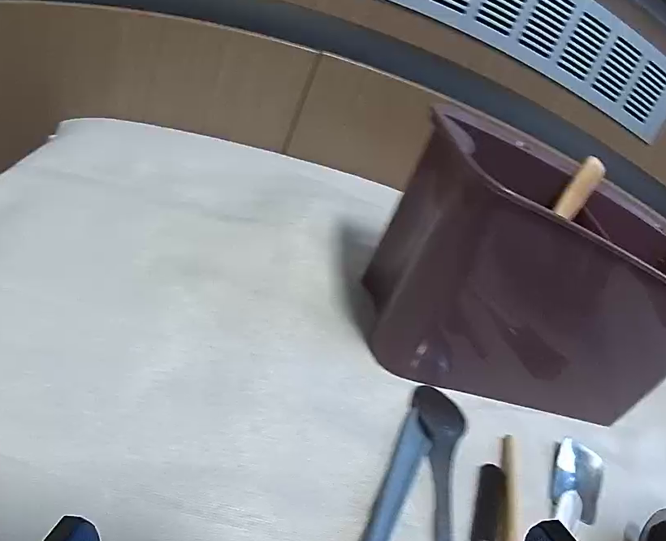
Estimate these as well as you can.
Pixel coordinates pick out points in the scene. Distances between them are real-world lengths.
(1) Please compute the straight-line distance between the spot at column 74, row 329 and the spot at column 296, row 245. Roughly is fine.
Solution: That's roughly 14 cm.
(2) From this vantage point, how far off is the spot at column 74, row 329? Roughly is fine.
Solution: It's about 18 cm away.
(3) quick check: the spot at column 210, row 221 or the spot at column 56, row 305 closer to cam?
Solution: That's the spot at column 56, row 305.
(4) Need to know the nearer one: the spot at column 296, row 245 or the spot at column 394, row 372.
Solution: It's the spot at column 394, row 372.
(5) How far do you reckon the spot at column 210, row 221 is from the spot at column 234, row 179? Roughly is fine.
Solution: My estimate is 6 cm.
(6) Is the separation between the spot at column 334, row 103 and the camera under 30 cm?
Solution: No.
